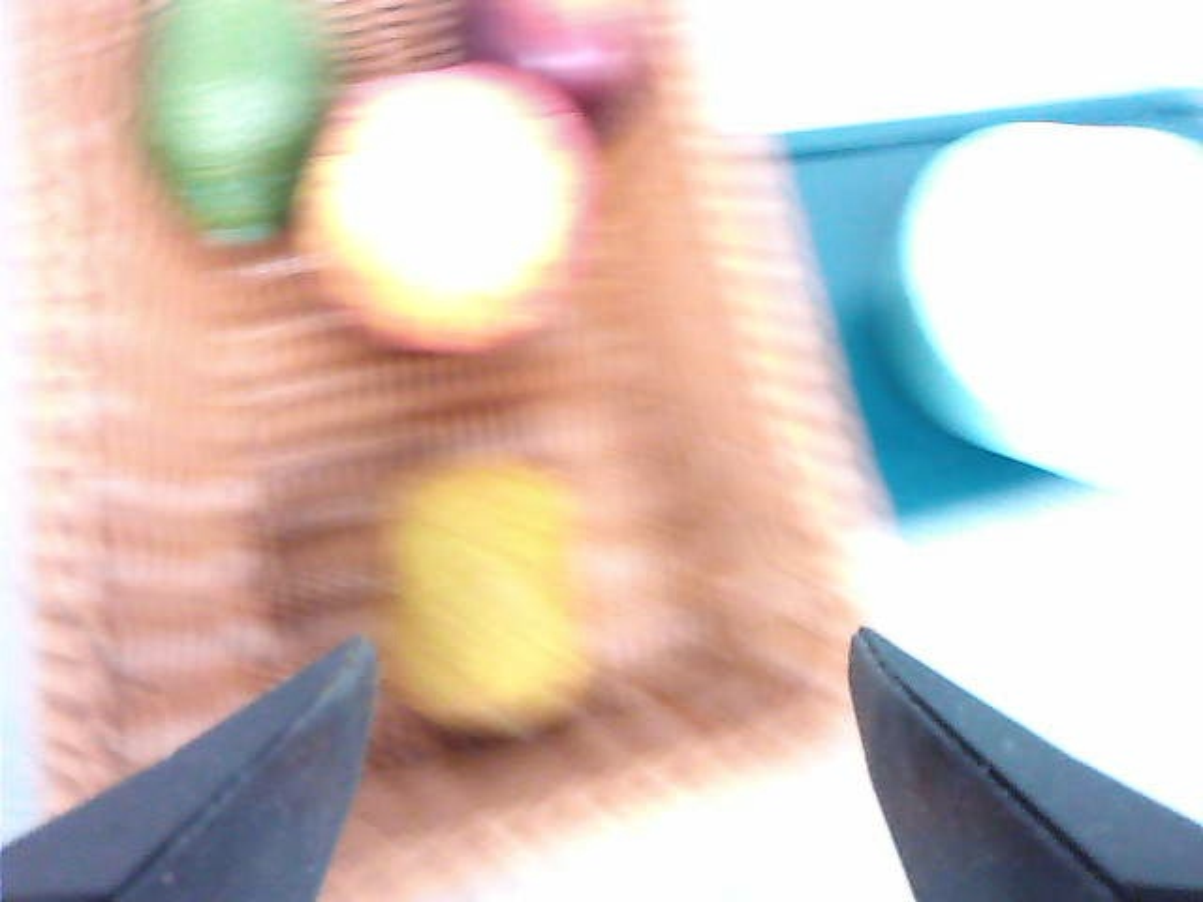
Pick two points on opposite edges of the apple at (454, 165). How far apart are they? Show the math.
True size ~ 8.6 cm
Edges: (404, 346), (483, 64)
Apparent size = sqrt((483 - 404)**2 + (346 - 64)**2) = 293 px
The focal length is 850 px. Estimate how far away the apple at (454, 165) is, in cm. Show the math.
Depth = focal length * true size / apparent size = 850 * 8.6 / 293 = 24.9 cm
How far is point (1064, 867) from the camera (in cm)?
7.3
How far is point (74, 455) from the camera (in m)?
0.211
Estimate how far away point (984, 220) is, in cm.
32.0
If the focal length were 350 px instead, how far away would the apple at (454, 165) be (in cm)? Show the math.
Depth = focal length * true size / apparent size = 350 * 8.6 / 293 = 10.3 cm
